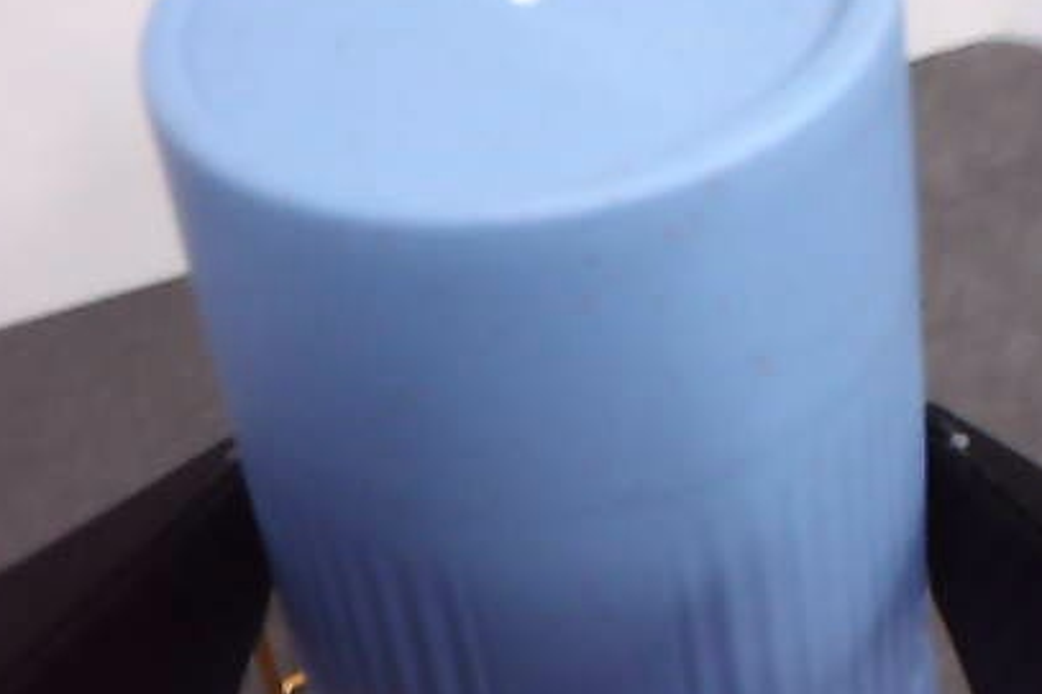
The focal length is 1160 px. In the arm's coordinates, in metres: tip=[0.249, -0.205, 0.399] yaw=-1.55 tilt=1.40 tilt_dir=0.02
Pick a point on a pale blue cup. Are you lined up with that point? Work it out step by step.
Pale blue cup: at (533, 116)
Where the gripper would land if lowered straight down: (599, 449)
Gap right in the image: about -0.005 m
Gap up in the image: about -0.030 m (measured parallel to the ground, though from here the point appears above the landing spot)
Image right, in the arm's axes = (cos(yaw), sin(yaw)) = (cos(-1.55), sin(-1.55)) = (0.021, -1.000)
Image up, in the arm's axes = (-sin(yaw), cos(yaw)) = (1.000, 0.021)
Move = gap right * image right + gap up * image up = -0.005 * (0.021, -1.000) + (-0.030) * (1.000, 0.021) = (-0.030, 0.004) m
Target = tip + move = (0.249, -0.205) + (-0.030, 0.004) = (0.219, -0.201) m
Distance to move = sqrt((-0.030)^2 + 0.004^2) = 0.030 m
Lined up (within 0.02 m)? 0.030 >= 0.02, so no
